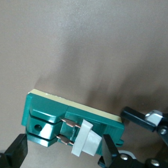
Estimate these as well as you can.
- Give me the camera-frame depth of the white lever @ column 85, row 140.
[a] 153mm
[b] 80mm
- [a]
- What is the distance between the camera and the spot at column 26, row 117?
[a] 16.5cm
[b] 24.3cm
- [a]
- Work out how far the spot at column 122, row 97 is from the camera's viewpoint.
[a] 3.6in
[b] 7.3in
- [b]
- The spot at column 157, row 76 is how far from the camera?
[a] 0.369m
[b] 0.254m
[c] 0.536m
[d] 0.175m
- [d]
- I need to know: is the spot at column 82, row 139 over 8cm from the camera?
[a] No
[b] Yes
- [b]
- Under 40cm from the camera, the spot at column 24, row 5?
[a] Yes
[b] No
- [a]
